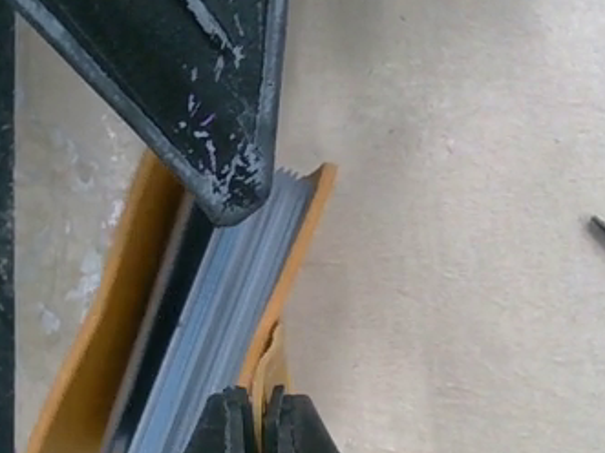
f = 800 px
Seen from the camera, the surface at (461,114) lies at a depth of 10.5 inches.
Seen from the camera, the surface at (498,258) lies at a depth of 10.1 inches.
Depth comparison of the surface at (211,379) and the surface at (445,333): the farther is the surface at (445,333).
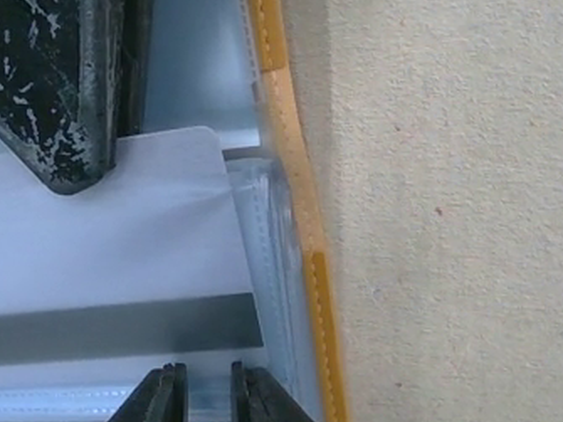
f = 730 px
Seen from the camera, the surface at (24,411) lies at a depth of 6.3 inches.
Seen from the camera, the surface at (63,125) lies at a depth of 4.7 inches.
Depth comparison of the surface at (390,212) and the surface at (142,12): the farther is the surface at (390,212).
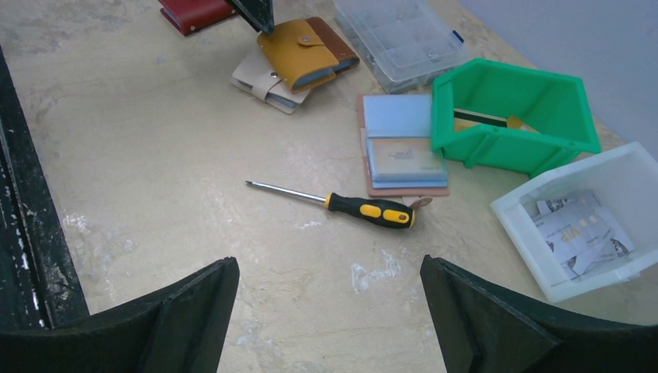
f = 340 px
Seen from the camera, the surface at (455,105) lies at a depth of 19.2 inches.
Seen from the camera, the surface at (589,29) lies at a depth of 18.8 inches.
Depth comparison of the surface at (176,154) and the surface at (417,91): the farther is the surface at (417,91).
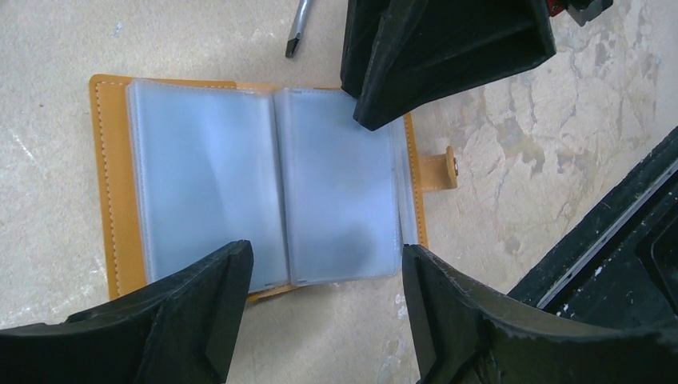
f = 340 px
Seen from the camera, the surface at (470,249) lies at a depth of 8.6 inches.
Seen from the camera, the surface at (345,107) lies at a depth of 6.9 inches.
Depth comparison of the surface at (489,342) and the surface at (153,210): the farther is the surface at (153,210).
